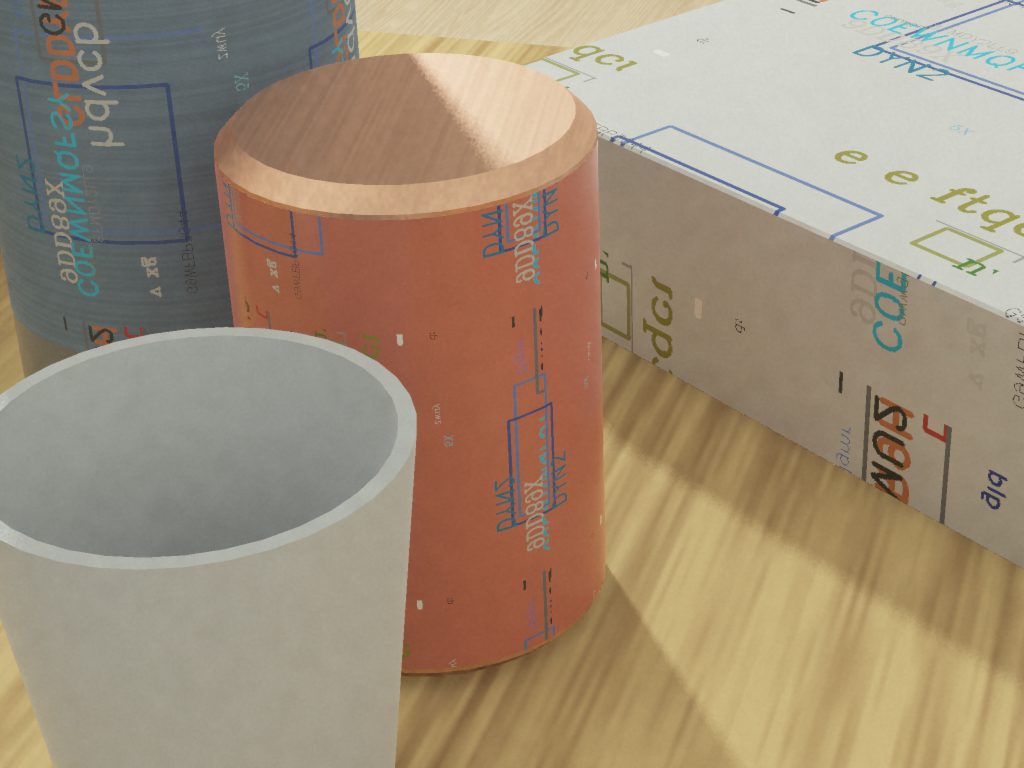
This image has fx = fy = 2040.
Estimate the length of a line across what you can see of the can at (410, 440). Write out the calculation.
Real span ≈ 12.6 cm
Edges: (404, 54), (415, 675)
Span in pixels = √((415 - 404)² + (675 - 54)²) = 621 px
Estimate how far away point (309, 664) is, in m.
0.31
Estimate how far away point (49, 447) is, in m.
0.34
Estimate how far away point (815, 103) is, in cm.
52.2
